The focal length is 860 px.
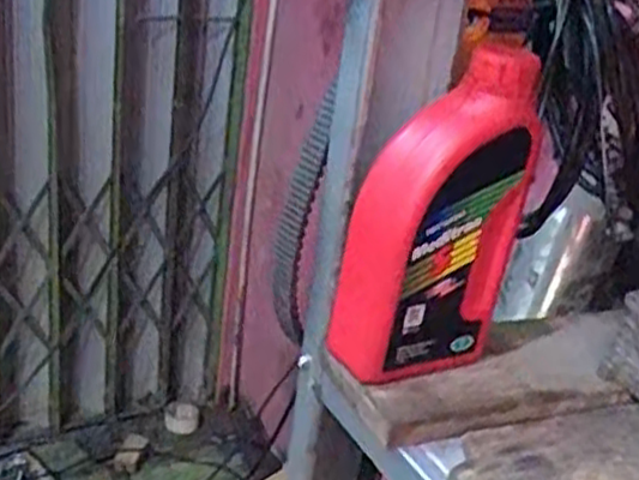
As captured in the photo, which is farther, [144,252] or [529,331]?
[144,252]

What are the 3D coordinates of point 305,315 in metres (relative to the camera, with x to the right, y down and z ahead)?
(-0.011, 0.057, 0.648)

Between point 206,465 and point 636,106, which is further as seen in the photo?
point 206,465

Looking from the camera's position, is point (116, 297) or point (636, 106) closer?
point (636, 106)

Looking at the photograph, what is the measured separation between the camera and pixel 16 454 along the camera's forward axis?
2.009 meters

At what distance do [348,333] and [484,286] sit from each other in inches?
3.86

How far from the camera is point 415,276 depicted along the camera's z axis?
0.547 metres

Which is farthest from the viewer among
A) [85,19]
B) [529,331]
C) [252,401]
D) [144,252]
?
[252,401]

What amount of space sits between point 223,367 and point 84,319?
40.4 cm

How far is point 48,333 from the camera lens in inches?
78.58

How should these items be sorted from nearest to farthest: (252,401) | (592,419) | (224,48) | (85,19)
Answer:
(592,419), (85,19), (224,48), (252,401)

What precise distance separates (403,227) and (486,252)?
7.5 cm

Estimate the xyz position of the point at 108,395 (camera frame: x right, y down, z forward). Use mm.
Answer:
(-531, 391, 2144)

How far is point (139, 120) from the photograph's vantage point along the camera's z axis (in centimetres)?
168.7

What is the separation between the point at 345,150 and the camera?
1.911 feet

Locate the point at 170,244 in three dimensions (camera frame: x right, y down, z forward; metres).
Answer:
(-0.337, 0.010, 1.937)

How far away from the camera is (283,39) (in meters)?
1.756

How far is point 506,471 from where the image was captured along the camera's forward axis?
0.530m

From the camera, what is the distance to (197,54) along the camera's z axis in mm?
1692

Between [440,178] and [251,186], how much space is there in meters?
1.470

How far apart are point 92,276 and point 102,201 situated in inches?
8.70

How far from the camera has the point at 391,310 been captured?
0.556 metres

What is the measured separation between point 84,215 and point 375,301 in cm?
136.1
